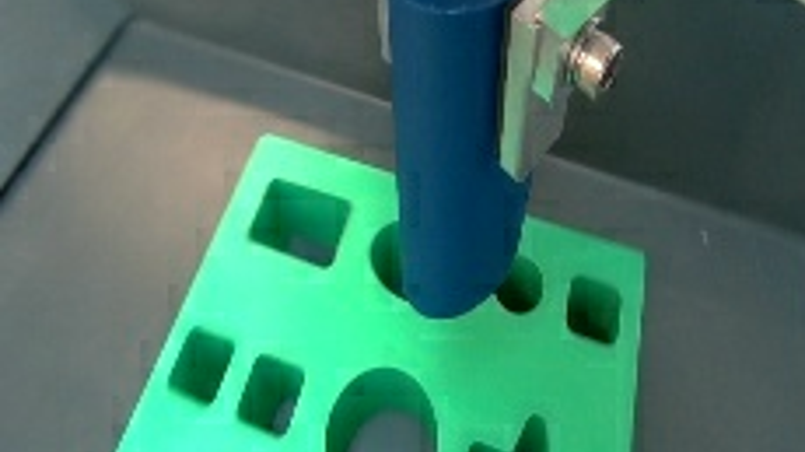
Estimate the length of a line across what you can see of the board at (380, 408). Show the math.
Real span ≈ 23.5 cm
Endpoints: (146, 391), (632, 427)
Span in pixels = sqrt((632 - 146)^2 + (427 - 391)^2) = 487 px
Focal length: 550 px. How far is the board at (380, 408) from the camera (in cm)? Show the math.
Depth = focal length * real span / span in pixels = 550 * 23.5 / 487 = 26.5 cm
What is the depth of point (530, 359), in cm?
27.2
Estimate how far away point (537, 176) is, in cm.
38.0
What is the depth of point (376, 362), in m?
0.27
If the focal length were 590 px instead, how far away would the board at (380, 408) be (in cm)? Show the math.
Depth = focal length * real span / span in pixels = 590 * 23.5 / 487 = 28.5 cm
